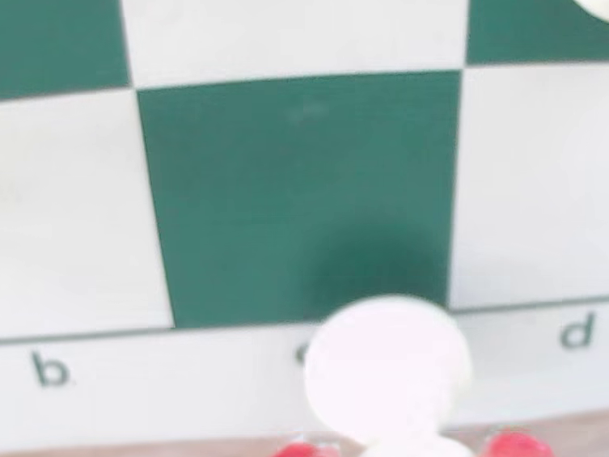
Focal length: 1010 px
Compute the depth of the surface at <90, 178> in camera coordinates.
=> It's 4.7 inches away.
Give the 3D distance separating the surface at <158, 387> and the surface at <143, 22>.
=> Approximately 2.2 inches.
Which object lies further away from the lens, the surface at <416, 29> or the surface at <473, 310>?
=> It would be the surface at <473, 310>.
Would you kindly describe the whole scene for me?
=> The photo is a close, slightly blurry view of the edge of a green and white checkered board with letters printed along its border. A rounded white object is at the bottom, partly covering one of the letters, with bits of red on either side of it. Another pale object just peeks in at the top right corner.
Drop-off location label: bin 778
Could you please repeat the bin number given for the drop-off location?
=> The drop-off location is bin 778.
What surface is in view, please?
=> A green and white checkered board
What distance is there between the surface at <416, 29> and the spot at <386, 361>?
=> 1.6 inches
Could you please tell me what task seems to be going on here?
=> The robot or gripper seems to be handling a piece on a board game, most likely chess.
